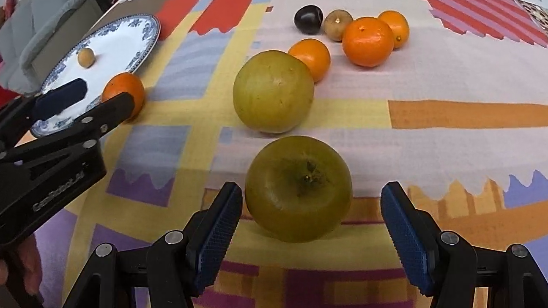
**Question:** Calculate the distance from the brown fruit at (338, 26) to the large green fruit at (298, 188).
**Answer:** 6 inches

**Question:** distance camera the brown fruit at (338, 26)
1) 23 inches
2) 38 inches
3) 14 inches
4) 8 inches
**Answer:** 4)

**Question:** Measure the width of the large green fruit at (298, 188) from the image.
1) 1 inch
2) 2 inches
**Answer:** 2)

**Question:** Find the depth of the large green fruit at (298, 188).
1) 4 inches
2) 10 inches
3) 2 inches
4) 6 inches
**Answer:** 1)

